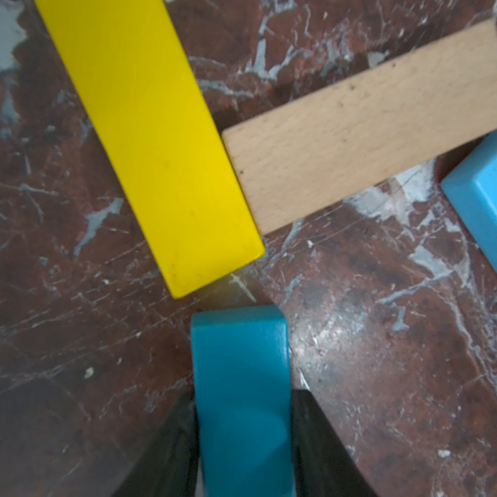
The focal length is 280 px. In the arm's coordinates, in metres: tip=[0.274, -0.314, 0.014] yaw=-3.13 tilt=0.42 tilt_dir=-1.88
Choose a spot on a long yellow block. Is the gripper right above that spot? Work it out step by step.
Long yellow block: at (123, 56)
Where the gripper would land: (243, 404)
Gap right in the picture ~ -0.034 m
Gap up in the picture ~ 0.098 m
Picture right, in the arm's axes = (cos(yaw), sin(yaw)) = (cos(-3.13), sin(-3.13)) = (-1.000, -0.012)
Picture up, in the arm's axes = (-sin(yaw), cos(yaw)) = (0.012, -1.000)
Move = gap right * picture right + gap up * picture up = -0.034 * (-1.000, -0.012) + 0.098 * (0.012, -1.000) = (0.035, -0.098) m
Goal = tip + move = (0.274, -0.314) + (0.035, -0.098) = (0.309, -0.412) m
Distance to move = sqrt(0.035**2 + (-0.098)**2) = 0.104 m
Lined up (within 0.02 m)? 0.104 >= 0.02, so no
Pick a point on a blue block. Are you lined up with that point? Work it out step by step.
Blue block: at (239, 338)
Where the gripper would land: (243, 404)
Gap right in the picture ~ -0.004 m
Gap up in the picture ~ 0.026 m
Picture right, in the arm's axes = (cos(yaw), sin(yaw)) = (cos(-3.13), sin(-3.13)) = (-1.000, -0.012)
Picture up, in the arm's axes = (-sin(yaw), cos(yaw)) = (0.012, -1.000)
Move = gap right * picture right + gap up * picture up = -0.004 * (-1.000, -0.012) + 0.026 * (0.012, -1.000) = (0.004, -0.026) m
Goal = tip + move = (0.274, -0.314) + (0.004, -0.026) = (0.278, -0.340) m
Distance to move = sqrt(0.004**2 + (-0.026)**2) = 0.026 m
Lined up (within 0.02 m)? 0.026 >= 0.02, so no
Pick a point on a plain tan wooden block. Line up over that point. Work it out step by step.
Plain tan wooden block: at (330, 143)
Where the gripper would land: (243, 404)
Gap right in the picture ~ 0.024 m
Gap up in the picture ~ 0.080 m
Picture right, in the arm's axes = (cos(yaw), sin(yaw)) = (cos(-3.13), sin(-3.13)) = (-1.000, -0.012)
Picture up, in the arm's axes = (-sin(yaw), cos(yaw)) = (0.012, -1.000)
Move = gap right * picture right + gap up * picture up = 0.024 * (-1.000, -0.012) + 0.080 * (0.012, -1.000) = (-0.023, -0.080) m
Goal = tip + move = (0.274, -0.314) + (-0.023, -0.080) = (0.251, -0.394) m
Distance to move = sqrt((-0.023)**2 + (-0.080)**2) = 0.083 m
Already lined up (within 0.02 m)? 0.083 >= 0.02, so no
